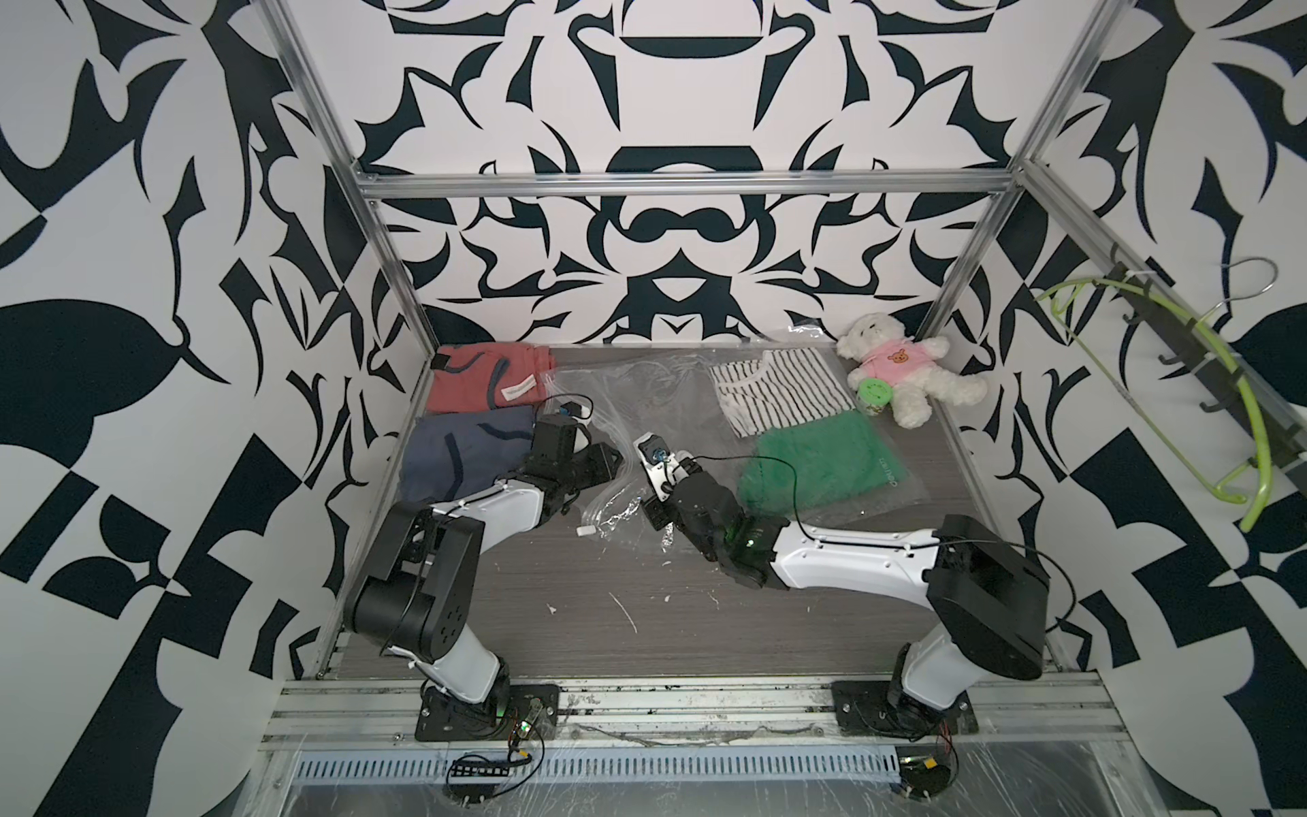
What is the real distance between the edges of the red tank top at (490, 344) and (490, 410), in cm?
17.7
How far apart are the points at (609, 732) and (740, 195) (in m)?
0.928
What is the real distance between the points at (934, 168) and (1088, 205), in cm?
24.4
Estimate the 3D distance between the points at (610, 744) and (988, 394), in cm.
91.6
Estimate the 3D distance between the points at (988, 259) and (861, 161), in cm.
34.7
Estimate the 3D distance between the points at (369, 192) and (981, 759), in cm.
132.4
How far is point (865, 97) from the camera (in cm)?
83.9
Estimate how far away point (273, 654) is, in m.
0.759
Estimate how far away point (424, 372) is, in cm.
124.1
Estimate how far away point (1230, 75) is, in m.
0.599
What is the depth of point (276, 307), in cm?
76.4
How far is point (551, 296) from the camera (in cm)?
115.9
